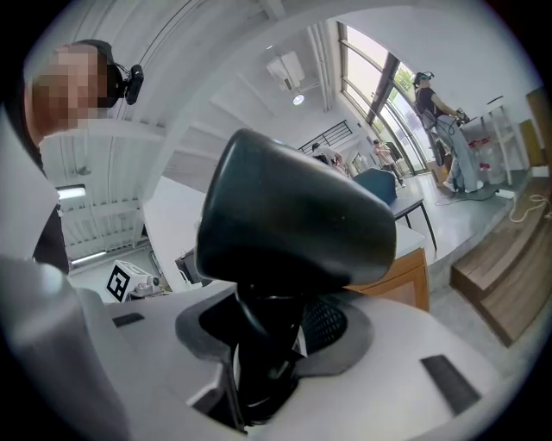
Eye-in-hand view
Operator: Compute the depth of pixel (181, 146) in camera coordinates. Round it.
Robot: About 474 centimeters.
Operator: Pixel (224, 291) is how far from the camera? Round it.
Robot: About 9 centimeters.
Operator: Is the distance from the camera to pixel (378, 205) smaller than the distance from the camera to pixel (296, 139)? True or false?
Robot: True.
Operator: Ranking pixel (249, 126) and pixel (205, 219) by distance from the camera, which comes out farther?
Robot: Pixel (249, 126).
